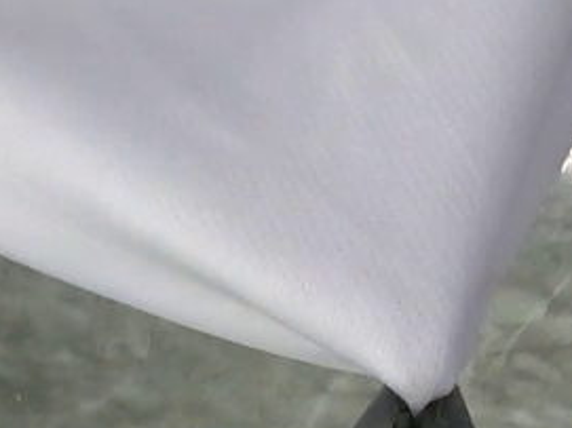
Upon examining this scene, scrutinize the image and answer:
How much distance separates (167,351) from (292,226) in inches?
7.73

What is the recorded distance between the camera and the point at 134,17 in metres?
0.173

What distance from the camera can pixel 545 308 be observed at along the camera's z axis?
23.5 centimetres

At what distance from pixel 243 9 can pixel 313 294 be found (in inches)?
2.37

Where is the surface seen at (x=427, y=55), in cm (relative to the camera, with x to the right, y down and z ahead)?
(2.5, -2.8, 14.9)

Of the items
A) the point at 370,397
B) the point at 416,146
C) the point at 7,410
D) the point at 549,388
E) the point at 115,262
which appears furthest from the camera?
the point at 7,410

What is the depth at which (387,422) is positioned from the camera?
0.378ft

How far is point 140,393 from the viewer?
348mm

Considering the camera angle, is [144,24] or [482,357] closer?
[144,24]

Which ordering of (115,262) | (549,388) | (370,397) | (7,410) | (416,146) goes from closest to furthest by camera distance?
(416,146) < (115,262) < (549,388) < (370,397) < (7,410)

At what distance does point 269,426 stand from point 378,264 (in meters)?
0.192

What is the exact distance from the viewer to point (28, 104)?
17.2cm

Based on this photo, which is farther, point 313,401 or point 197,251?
point 313,401

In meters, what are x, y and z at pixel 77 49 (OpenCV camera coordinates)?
(-0.039, -0.031, 0.173)

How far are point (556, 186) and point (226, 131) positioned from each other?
0.349 ft

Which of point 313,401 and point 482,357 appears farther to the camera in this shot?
point 313,401

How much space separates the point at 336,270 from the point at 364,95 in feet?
0.108

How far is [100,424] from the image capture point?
37.0cm

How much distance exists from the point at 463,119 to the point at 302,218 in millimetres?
33

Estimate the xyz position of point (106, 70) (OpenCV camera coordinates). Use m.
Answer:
(-0.033, -0.027, 0.170)

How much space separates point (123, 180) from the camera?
16.1 centimetres

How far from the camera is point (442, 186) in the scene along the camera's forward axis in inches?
5.58

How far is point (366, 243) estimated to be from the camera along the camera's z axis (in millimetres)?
140
